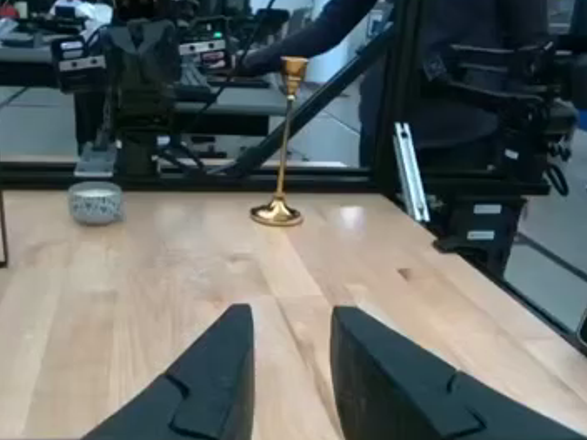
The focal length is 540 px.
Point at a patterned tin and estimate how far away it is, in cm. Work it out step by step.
Location: (95, 204)
Edge pixels: (69, 204), (122, 204)
Span in the image = 122 − 69 = 53 px
Real span ≈ 6.0 cm
Distance from the camera = focal length × real span / span in the image = 540 × 6.0 / 53 = 61.1 cm
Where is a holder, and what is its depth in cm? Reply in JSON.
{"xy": [280, 147], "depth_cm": 72.3}
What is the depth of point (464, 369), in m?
0.407
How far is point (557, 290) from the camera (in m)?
2.507
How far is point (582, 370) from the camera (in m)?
0.414
